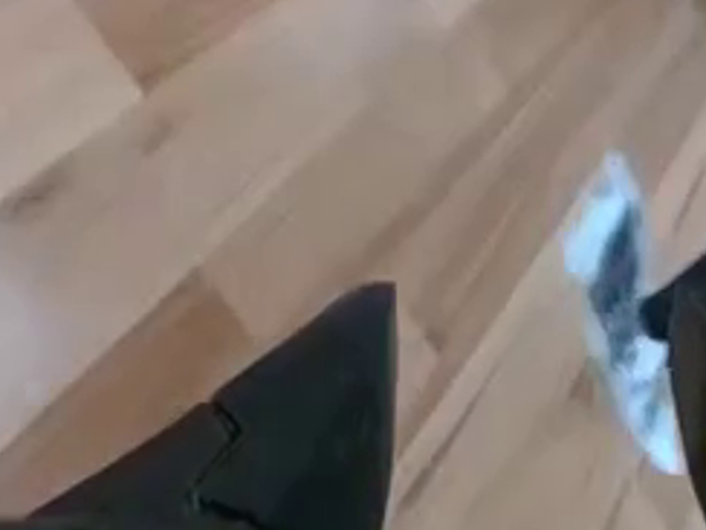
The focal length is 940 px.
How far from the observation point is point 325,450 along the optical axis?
0.072m

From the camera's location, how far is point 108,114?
252 millimetres

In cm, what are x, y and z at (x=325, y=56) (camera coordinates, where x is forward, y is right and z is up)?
(30.3, -0.8, 6.8)

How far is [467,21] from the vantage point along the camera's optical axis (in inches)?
13.86

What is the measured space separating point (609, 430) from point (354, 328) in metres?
0.299

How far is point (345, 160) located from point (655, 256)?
0.176 meters

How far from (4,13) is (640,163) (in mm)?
280

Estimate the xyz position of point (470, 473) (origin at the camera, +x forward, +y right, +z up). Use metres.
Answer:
(0.315, 0.040, -0.068)

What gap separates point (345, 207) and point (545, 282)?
0.098m

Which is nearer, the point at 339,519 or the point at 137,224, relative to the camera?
the point at 339,519

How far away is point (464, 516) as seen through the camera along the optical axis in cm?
31.0

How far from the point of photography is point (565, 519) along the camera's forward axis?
0.341 meters

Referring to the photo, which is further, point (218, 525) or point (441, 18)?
point (441, 18)

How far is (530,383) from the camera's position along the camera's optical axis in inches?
13.45

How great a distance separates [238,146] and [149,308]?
0.055 metres

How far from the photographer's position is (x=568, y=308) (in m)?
0.363

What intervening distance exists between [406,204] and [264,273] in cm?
6.3

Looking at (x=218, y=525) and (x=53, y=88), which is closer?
(x=218, y=525)

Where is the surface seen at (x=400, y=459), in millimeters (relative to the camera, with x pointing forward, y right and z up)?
(297, 16, -59)

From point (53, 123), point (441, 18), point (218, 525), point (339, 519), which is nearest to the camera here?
point (218, 525)

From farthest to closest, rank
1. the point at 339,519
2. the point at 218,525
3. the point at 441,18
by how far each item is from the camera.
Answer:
the point at 441,18 → the point at 339,519 → the point at 218,525

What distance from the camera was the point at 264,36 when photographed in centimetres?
28.9

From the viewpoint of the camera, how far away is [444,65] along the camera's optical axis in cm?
33.9
